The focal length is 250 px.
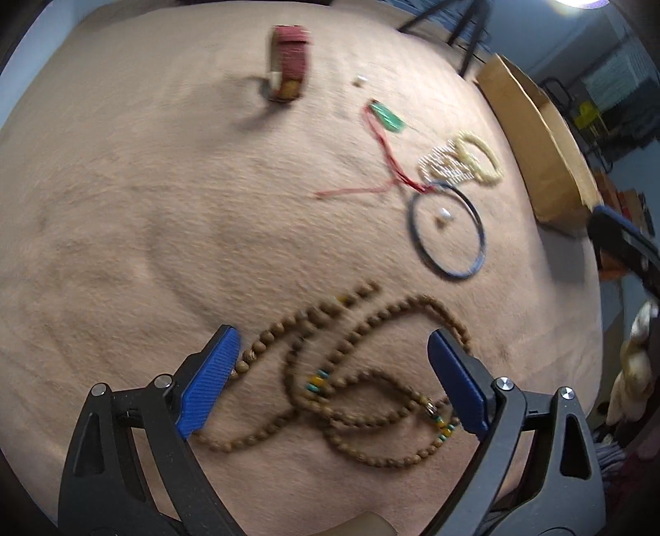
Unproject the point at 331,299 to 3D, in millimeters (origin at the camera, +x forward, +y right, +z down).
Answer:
(135, 0, 21)

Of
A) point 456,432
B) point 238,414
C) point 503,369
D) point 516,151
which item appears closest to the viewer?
point 238,414

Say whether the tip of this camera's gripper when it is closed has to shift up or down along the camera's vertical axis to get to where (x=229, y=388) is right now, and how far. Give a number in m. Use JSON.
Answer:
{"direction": "down", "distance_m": 0.030}

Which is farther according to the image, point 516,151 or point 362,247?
point 516,151

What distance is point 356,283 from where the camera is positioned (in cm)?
14.1

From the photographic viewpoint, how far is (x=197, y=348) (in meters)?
0.111

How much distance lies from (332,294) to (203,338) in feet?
0.237

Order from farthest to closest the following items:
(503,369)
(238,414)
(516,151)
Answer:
(516,151), (503,369), (238,414)

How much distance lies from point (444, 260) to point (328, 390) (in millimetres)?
112

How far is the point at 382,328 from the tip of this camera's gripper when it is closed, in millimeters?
31

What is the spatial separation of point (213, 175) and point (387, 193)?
4.34 inches

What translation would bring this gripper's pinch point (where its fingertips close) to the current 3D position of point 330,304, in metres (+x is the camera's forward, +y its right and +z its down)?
(0.004, 0.000, -0.011)

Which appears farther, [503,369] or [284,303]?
[503,369]

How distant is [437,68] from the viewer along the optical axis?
0.245 metres

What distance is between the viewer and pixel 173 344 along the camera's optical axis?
0.354 ft

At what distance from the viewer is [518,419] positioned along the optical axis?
0.049 m

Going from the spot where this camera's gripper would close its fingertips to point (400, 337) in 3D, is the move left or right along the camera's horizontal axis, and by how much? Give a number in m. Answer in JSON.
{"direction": "right", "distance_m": 0.041}

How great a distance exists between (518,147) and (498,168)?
0.060 m

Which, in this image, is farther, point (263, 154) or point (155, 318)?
point (263, 154)

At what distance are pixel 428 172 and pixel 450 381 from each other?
0.491 ft

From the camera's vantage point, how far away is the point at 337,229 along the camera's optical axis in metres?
0.145

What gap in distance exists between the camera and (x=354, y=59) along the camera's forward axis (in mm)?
198

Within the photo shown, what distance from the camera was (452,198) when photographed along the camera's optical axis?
0.178 metres

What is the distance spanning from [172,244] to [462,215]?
198 mm

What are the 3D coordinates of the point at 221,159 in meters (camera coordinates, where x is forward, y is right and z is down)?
(0.137, -0.067, -0.062)

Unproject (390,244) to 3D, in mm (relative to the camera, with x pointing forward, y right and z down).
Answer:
(152, 36, -10)

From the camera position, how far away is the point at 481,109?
9.61 inches
